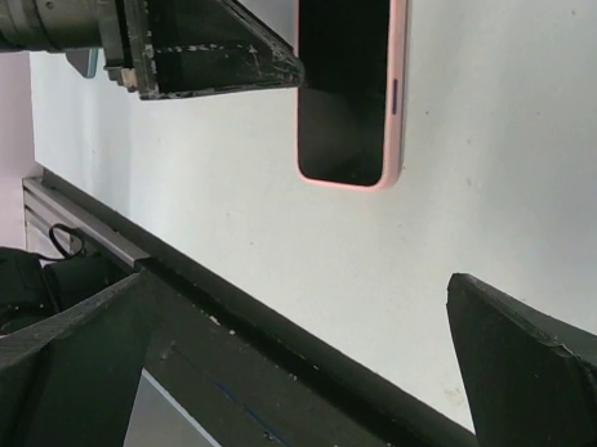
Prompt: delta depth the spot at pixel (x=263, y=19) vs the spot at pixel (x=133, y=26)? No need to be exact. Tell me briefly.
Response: Roughly 11 centimetres.

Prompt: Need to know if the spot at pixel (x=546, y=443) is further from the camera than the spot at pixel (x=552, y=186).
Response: No.

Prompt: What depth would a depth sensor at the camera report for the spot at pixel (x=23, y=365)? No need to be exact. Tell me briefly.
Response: Roughly 8 centimetres.

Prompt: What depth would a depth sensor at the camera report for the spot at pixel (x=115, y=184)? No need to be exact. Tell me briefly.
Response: Somewhere near 56 centimetres.

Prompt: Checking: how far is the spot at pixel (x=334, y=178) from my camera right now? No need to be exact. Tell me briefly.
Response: About 31 centimetres.

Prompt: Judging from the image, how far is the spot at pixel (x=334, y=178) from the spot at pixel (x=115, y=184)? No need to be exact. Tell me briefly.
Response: About 34 centimetres, straight-line.

